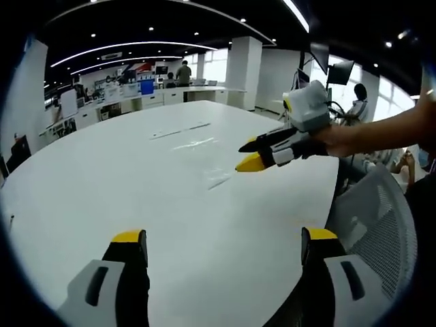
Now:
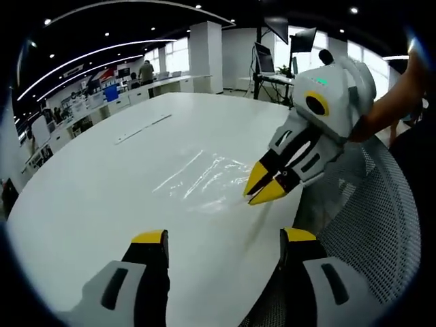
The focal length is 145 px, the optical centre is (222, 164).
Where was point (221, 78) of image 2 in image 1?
[254, 96]
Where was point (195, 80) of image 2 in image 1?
[229, 93]
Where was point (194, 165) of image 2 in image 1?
[232, 180]
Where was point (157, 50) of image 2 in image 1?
[196, 55]
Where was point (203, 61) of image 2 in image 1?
[240, 76]
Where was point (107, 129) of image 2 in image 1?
[141, 121]
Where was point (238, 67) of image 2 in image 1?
[273, 87]
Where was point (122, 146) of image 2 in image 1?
[156, 143]
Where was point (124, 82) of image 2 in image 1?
[160, 79]
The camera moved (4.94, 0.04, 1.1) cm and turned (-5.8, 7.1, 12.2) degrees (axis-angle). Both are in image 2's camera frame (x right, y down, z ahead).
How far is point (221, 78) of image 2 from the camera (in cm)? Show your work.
Same point in image 1: (254, 96)
Lens distortion: too large to triangulate
Depth ≈ 376.2 cm
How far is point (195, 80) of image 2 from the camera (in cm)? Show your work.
Same point in image 1: (229, 93)
Lens distortion: too large to triangulate
Depth ≈ 320.6 cm
